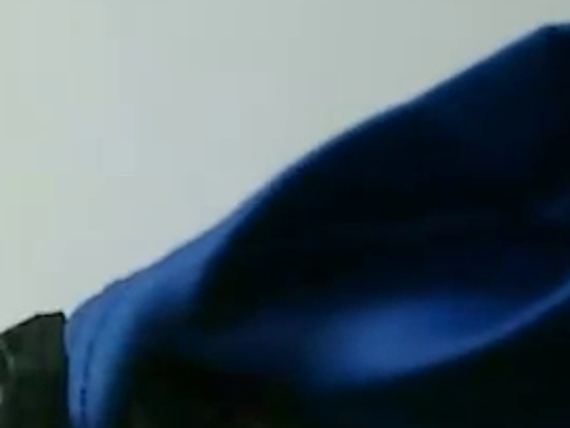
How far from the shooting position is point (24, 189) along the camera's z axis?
64.4 centimetres

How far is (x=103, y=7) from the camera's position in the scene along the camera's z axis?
1.952 ft

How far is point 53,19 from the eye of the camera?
61.1cm

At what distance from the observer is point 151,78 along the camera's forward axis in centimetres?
59.0

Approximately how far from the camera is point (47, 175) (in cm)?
63.4

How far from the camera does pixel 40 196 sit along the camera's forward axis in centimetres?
64.0
